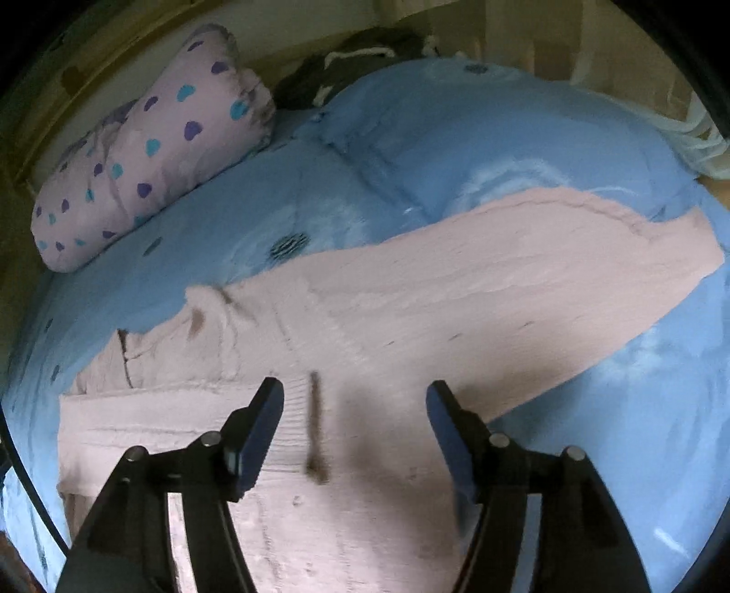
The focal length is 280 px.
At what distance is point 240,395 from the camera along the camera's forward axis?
7.74 inches

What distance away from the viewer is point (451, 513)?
4.50 inches

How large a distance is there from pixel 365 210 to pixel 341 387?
7.32 inches

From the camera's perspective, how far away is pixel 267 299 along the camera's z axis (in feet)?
0.81

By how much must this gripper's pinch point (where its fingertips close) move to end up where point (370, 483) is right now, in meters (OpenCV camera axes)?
(0.009, 0.061, 0.009)

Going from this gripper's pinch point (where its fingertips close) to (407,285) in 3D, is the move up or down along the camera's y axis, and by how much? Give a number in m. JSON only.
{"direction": "up", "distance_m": 0.056}

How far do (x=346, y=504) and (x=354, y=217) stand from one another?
0.25 meters

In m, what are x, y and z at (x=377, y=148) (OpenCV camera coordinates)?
(0.032, -0.220, 0.329)

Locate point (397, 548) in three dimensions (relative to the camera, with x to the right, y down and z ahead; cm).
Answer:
(2.4, 12.7, 10.9)

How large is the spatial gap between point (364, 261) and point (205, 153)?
505mm

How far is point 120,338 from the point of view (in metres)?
0.28

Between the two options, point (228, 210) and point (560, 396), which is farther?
point (228, 210)

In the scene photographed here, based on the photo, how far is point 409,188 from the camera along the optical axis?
0.833ft

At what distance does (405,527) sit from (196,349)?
0.23 m

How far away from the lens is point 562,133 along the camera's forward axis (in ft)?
0.53

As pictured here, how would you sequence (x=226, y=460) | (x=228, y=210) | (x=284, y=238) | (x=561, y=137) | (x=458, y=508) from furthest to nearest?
1. (x=228, y=210)
2. (x=284, y=238)
3. (x=561, y=137)
4. (x=458, y=508)
5. (x=226, y=460)

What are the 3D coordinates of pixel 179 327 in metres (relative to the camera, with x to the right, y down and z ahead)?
(-0.188, 0.017, 0.263)

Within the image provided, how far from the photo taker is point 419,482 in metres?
0.13

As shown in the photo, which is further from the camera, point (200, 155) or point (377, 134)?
point (200, 155)

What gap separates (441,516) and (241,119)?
673mm

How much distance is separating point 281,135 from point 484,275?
2.203ft

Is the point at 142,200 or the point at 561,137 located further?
the point at 142,200

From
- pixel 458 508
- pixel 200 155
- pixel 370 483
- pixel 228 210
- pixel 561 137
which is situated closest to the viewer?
pixel 458 508

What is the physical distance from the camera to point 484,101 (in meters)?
0.23

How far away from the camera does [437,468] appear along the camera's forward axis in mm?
133

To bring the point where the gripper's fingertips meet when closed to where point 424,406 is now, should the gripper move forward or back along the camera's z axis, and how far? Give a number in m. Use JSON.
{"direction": "forward", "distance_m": 0.028}

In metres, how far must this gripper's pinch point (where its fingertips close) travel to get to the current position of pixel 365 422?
0.04
